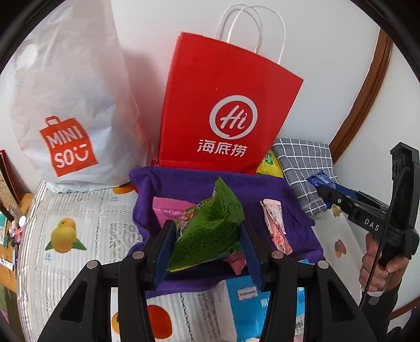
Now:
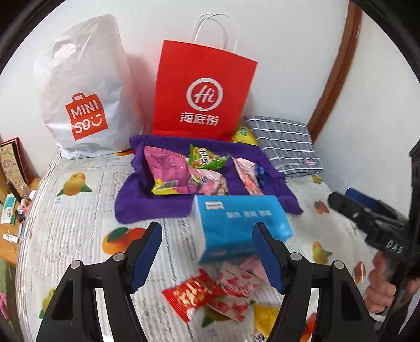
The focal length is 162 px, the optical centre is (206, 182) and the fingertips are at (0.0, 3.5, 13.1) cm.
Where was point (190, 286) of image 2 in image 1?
out of view
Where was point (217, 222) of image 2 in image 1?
[250, 314]
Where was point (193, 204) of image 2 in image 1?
[220, 285]
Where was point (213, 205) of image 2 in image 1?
[246, 293]
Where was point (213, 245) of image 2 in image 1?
[244, 338]
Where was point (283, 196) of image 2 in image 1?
[311, 251]
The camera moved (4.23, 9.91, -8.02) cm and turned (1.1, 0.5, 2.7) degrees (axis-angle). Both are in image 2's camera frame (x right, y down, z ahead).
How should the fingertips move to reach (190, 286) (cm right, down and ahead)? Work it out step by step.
Same point in image 1: out of view, so can't triangulate
Depth by eye ≈ 17.3 cm
Right of the camera ≈ -2.0 cm
Down from the camera ≈ 13.1 cm
From the fingertips = (right, down, depth) - fingertips = (-2.0, 13.1, 17.3) - (0.0, 3.5, 13.1) = (-2.0, 9.6, 4.2) cm
Would closing now pinch that exact spot? no
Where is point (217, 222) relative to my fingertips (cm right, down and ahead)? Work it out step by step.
Same point in image 1: (250, 314)
Lens distortion: too large to triangulate
Depth by eye ≈ 21.3 cm
Right of the camera = (x - centre x) * depth / focal length = (217 - 206) * 21.3 / 162 = 1.4 cm
Down from the camera = (y - centre y) * depth / focal length = (222 - 182) * 21.3 / 162 = 5.3 cm
From the fingertips = (right, down, depth) - fingertips = (1.4, 5.3, 21.3) - (0.0, 3.5, 13.1) = (1.4, 1.8, 8.2) cm
Would closing now pinch that exact spot? no
